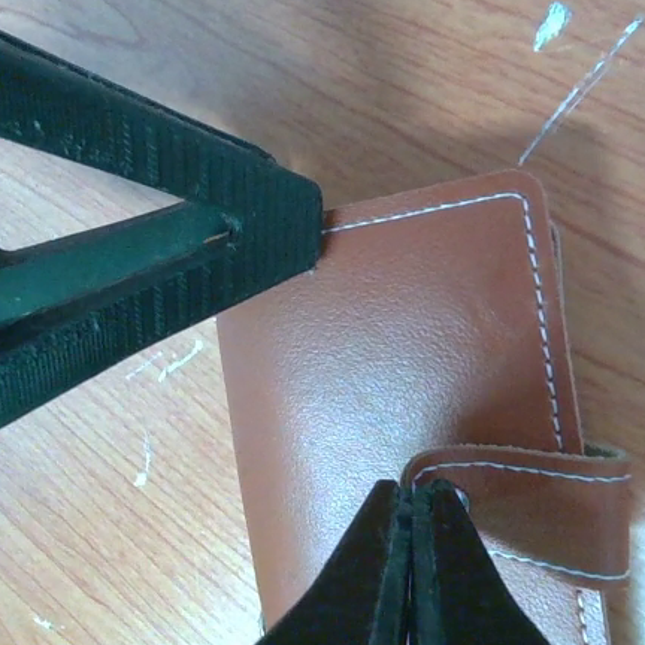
> Estimate how far from the lens the flat brown leather card holder @ (381, 366) is. Don't use digits.
Ten centimetres
